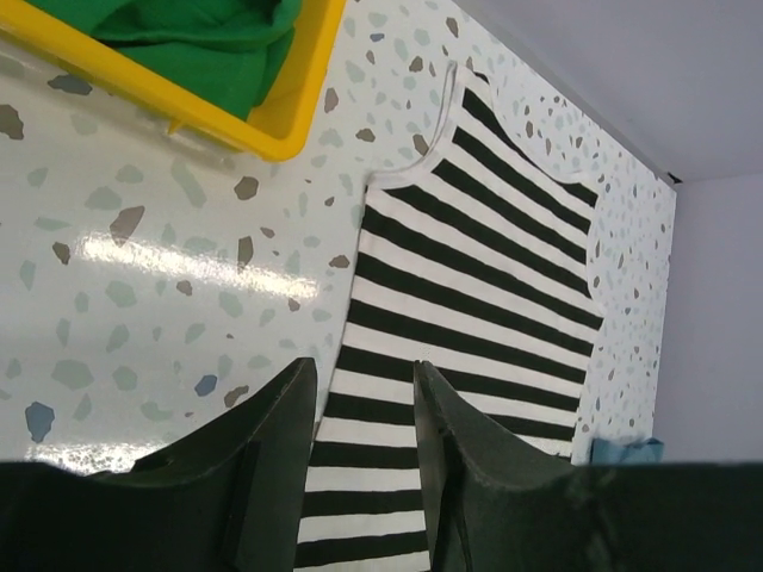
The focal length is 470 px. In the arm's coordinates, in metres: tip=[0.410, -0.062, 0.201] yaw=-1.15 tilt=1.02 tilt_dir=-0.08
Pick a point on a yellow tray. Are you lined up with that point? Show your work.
Yellow tray: pixel (274, 131)
Where the gripper would land if lowered straight down: (188, 326)
Error right in the picture ≈ 0.037 m
Error up in the picture ≈ 0.122 m
Picture right, in the arm's axes = (cos(yaw), sin(yaw)) = (cos(-1.15), sin(-1.15)) = (0.408, -0.913)
Picture up, in the arm's axes = (-sin(yaw), cos(yaw)) = (0.913, 0.408)
Move = error right × picture right + error up × picture up = 0.037 × (0.408, -0.913) + 0.122 × (0.913, 0.408) = (0.126, 0.016) m
Goal = tip + move = (0.410, -0.062) + (0.126, 0.016) = (0.536, -0.046) m
Distance to move = √(0.126² + 0.016²) = 0.127 m
Lined up (within 0.02 m)? 0.127 ≥ 0.02, so no
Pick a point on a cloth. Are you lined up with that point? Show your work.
Cloth: pixel (470, 285)
Where the gripper would land if lowered straight down: (188, 326)
Error right in the picture ≈ 0.272 m
Error up in the picture ≈ 0.030 m
Picture right, in the arm's axes = (cos(yaw), sin(yaw)) = (cos(-1.15), sin(-1.15)) = (0.408, -0.913)
Picture up, in the arm's axes = (-sin(yaw), cos(yaw)) = (0.913, 0.408)
Move = error right × picture right + error up × picture up = 0.272 × (0.408, -0.913) + 0.030 × (0.913, 0.408) = (0.138, -0.236) m
Goal = tip + move = (0.410, -0.062) + (0.138, -0.236) = (0.548, -0.298) m
Distance to move = √(0.138² + (-0.236)²) = 0.273 m
Lined up (within 0.02 m)? 0.273 ≥ 0.02, so no
